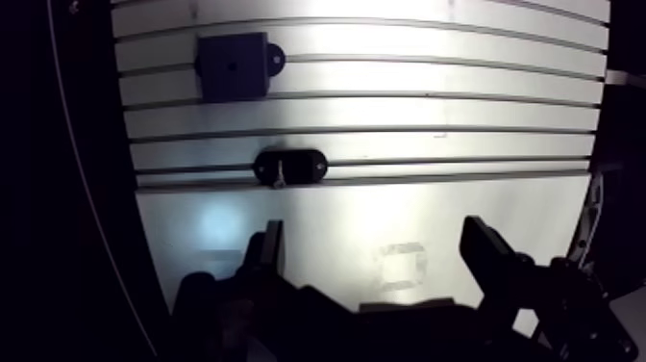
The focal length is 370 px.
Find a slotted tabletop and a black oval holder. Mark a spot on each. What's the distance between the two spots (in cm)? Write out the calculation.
Slotted tabletop: pixel (434, 105), depth ≈ 49.6 cm
Black oval holder: pixel (297, 166), depth ≈ 51.4 cm
Difference across the image ≈ 21.2 cm
Depth difference = 51.4 - 49.6 = 1.8 cm
Distance = √(difference across the image² + depth difference²) = √(21.2² + 1.8²) = 21.3 cm
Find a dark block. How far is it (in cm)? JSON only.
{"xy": [216, 81], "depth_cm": 40.2}
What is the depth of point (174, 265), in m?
0.575
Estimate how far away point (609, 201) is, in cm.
167.3
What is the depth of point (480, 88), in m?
0.486
